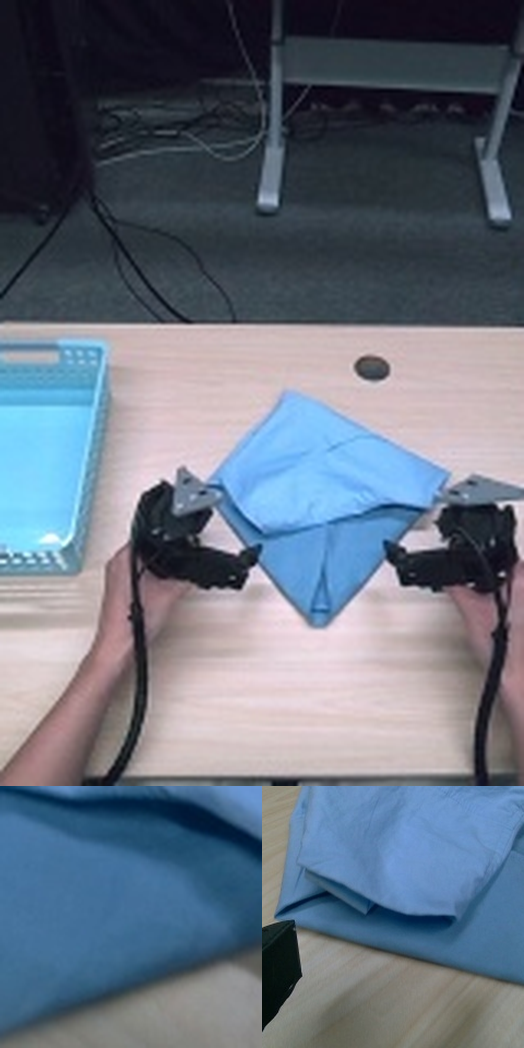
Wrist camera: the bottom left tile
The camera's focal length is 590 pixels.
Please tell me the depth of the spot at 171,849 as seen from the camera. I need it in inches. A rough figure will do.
6 inches

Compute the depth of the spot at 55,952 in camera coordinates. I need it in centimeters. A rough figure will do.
14 centimeters

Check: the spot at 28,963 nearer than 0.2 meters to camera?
yes

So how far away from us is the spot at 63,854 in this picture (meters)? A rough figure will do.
0.15 meters

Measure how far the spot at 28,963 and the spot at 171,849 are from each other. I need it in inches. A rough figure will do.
2 inches

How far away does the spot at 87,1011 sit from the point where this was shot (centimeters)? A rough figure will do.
14 centimeters

